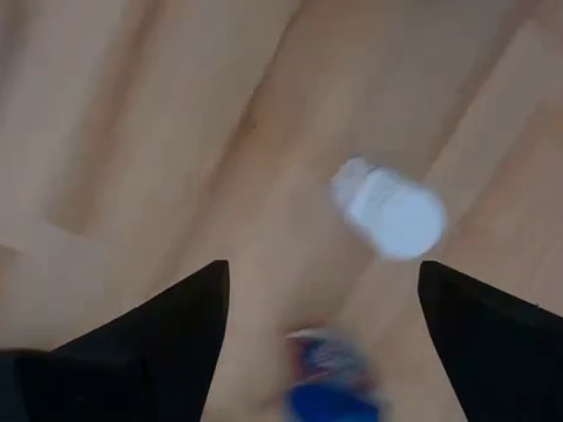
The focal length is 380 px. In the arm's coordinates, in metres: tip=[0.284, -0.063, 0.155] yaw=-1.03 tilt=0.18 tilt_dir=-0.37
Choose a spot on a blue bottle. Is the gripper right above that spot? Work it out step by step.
Blue bottle: at (327, 366)
Going straight down, the gripper lands at: (275, 185)
Gap right in the picture ≈ 0.032 m
Gap up in the picture ≈ -0.124 m
Picture right, in the arm's axes = (cos(yaw), sin(yaw)) = (cos(-1.03), sin(-1.03)) = (0.515, -0.857)
Picture up, in the arm's axes = (-sin(yaw), cos(yaw)) = (0.857, 0.515)
Move = gap right × picture right + gap up × picture up = 0.032 × (0.515, -0.857) + (-0.124) × (0.857, 0.515) = (-0.090, -0.091) m
Target = tip + move = (0.284, -0.063) + (-0.090, -0.091) = (0.194, -0.154) m
Length of the move = √((-0.090)² + (-0.091)²) = 0.128 m
Lined up (within 0.02 m)? 0.128 ≥ 0.02, so no
